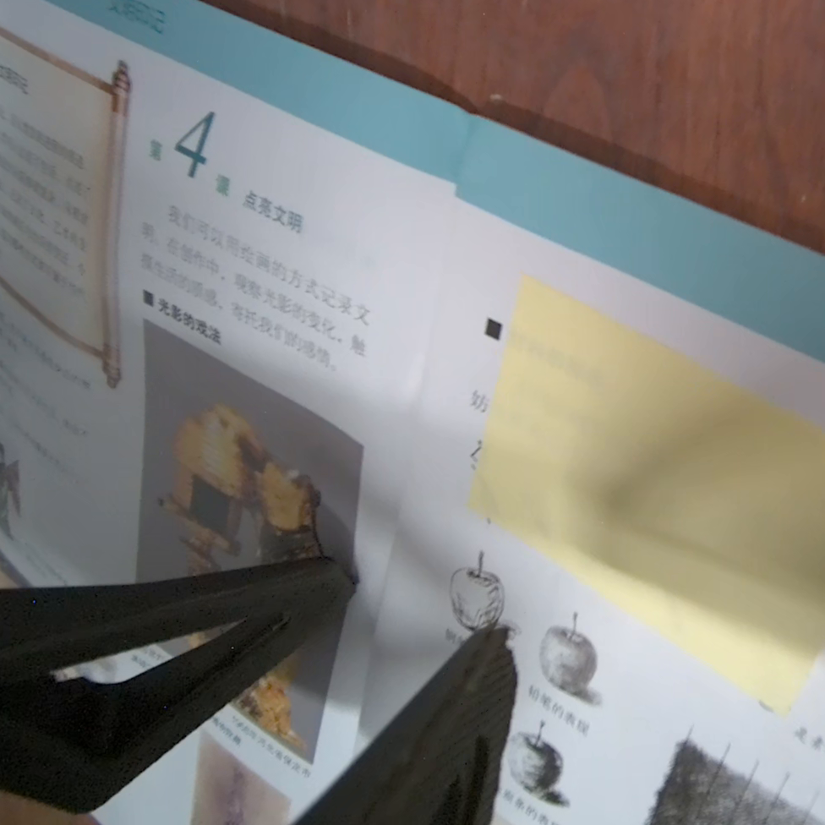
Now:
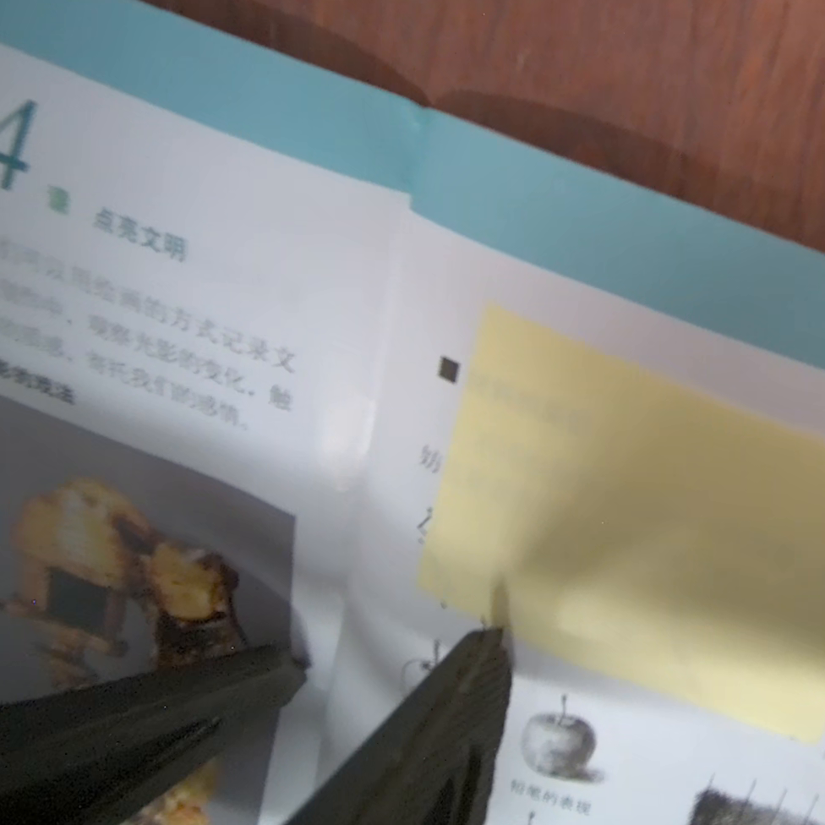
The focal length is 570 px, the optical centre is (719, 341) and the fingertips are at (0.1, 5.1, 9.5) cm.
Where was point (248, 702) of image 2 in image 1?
[309, 603]
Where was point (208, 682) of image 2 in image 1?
[278, 577]
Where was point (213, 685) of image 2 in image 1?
[281, 580]
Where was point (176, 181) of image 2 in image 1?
[302, 172]
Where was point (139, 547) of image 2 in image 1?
[254, 464]
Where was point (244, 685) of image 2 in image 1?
[303, 582]
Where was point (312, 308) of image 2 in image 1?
[390, 274]
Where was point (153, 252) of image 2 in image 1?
[280, 225]
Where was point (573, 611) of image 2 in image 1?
[586, 542]
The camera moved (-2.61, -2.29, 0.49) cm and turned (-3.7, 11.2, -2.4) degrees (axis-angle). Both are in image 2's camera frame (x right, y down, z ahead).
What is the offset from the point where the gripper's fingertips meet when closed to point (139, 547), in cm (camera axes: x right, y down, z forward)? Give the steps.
Same point in image 1: (254, 464)
Lens distortion: small
Corrected for the turn = (254, 464) rotated by (3.7, -11.2, 2.4) degrees = (33, 422)
Disparity in y = 422 - 547 = -125 px
Pixels from centre = 422 - 341 = 81 px
Depth = (focal length × move down - pixels from centre × move ahead) / disparity = (570 × (-2.29) - 81 × 0.49) / (-125) = (-1305.3 - 39.69) / (-125) = -1344.99 / (-125) = 10.8 cm
Right of the camera ≈ -11.0 cm
Down from the camera ≈ 3.7 cm
Offset = (right, down, depth) - fingertips = (-11.0, 3.7, 10.8) - (0.1, 5.1, 9.5) = (-11.1, -1.4, 1.3) cm
Between the fingers? no
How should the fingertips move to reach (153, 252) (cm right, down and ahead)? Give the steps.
Same point in image 1: (280, 225)
Lens distortion: small
Corrected for the turn = (280, 225) rotated by (3.7, -11.2, 2.4) degrees = (64, 133)
Disparity in y = 133 - 252 = -119 px
Pixels from centre = 133 - 341 = -208 px
Depth = (focal length × move down - pixels from centre × move ahead) / disparity = (570 × (-2.29) - (-208) × 0.49) / (-119) = (-1305.3 - (-101.92)) / (-119) = -1203.38 / (-119) = 10.1 cm
Right of the camera = (x - centre x) × depth / focal length = (153 - 719) × 10.1 / 570 = -10.0 cm
Down from the camera = (y - centre y) × depth / focal length = (252 - 341) × 10.1 / 570 = -1.6 cm
Offset = (right, down, depth) - fingertips = (-10.0, -1.6, 10.1) - (0.1, 5.1, 9.5) = (-10.1, -6.7, 0.6) cm
Between the fingers? no
